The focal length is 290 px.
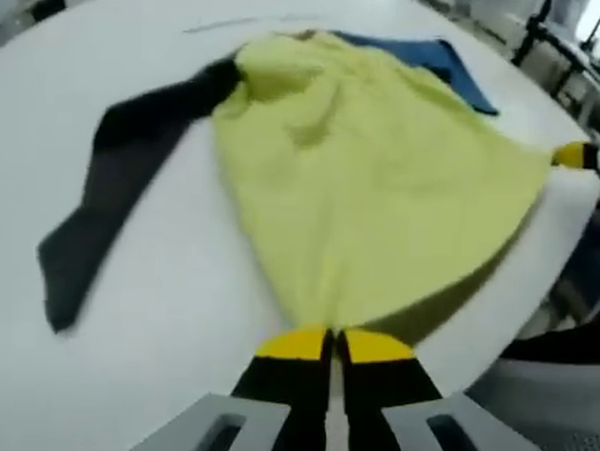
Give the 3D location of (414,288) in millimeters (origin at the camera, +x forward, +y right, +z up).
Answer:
(187, 78, -44)

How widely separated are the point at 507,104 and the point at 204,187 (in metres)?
0.486

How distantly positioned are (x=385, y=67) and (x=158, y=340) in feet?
1.299

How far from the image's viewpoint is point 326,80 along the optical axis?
289 mm

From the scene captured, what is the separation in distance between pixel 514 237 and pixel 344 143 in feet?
0.631

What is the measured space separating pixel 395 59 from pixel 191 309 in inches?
15.70

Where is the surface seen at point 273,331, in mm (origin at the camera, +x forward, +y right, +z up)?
(174, -18, -66)

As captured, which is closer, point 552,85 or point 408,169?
point 408,169

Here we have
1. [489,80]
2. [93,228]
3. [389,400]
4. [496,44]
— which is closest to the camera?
[389,400]

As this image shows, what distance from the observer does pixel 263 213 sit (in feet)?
0.677

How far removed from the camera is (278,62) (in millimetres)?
265

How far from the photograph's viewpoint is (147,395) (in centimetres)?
14.1

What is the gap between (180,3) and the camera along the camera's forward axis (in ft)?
1.518

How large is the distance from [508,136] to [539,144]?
7.4 cm

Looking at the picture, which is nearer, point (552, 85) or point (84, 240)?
point (84, 240)

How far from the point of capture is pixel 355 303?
0.578 ft

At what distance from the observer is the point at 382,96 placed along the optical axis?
0.310 metres

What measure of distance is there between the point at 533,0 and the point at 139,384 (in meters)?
5.081

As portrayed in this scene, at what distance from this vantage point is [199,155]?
0.241m

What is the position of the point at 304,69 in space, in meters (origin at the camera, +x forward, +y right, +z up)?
(0.275, 0.002, 0.163)

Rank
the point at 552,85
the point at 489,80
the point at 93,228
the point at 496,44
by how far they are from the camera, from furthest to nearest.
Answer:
the point at 496,44
the point at 552,85
the point at 489,80
the point at 93,228

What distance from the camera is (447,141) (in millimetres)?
282

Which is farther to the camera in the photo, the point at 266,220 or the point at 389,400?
the point at 266,220
